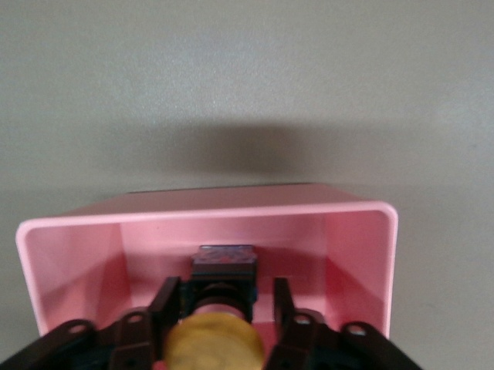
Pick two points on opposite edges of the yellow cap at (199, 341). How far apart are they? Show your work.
Actual size ≈ 3.5 cm
Edge pixels: (167, 341), (261, 341)
Size in pixels = 261 - 167 = 94 px
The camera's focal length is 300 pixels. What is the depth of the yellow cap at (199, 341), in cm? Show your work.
Depth = focal length × actual size / size in pixels = 300 × 3.5 / 94 = 11.2 cm
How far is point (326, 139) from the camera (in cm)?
17.6
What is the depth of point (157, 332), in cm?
12.2
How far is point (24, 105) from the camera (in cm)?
16.7
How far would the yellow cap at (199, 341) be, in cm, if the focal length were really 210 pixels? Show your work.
Depth = focal length × actual size / size in pixels = 210 × 3.5 / 94 = 7.8 cm
